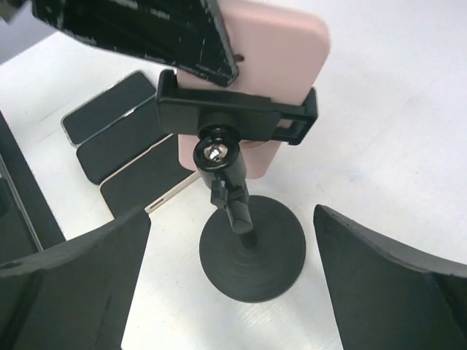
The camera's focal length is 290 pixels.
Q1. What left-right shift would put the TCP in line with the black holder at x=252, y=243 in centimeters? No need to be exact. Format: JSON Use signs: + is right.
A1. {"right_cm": 2}

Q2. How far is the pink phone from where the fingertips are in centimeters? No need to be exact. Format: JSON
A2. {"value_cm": 9}

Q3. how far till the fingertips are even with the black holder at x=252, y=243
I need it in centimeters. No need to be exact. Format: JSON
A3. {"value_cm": 6}

